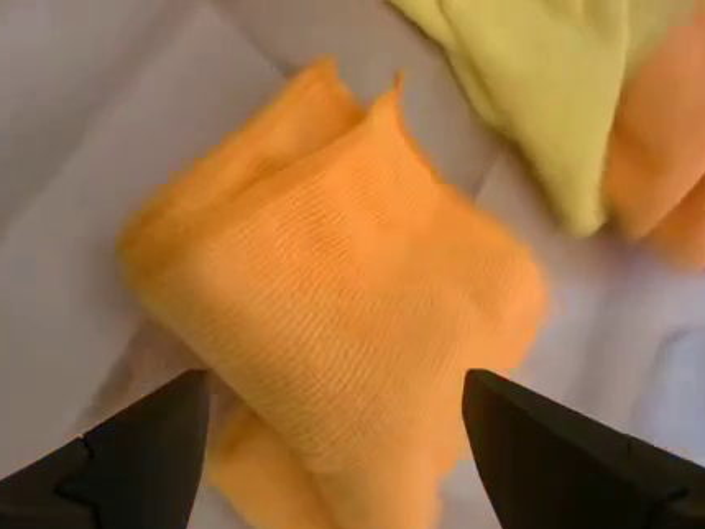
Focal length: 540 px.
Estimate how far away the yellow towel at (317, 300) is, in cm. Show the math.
Physical size ≈ 11.6 cm
Edge pixels: (201, 159), (452, 464)
Size in pixels = sqrt((452 - 201)^2 + (464 - 159)^2) = 395 px
Distance = focal length * physical size / size in pixels = 540 * 11.6 / 395 = 15.9 cm
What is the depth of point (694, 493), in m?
0.06
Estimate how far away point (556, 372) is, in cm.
26.5
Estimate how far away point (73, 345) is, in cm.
14.1
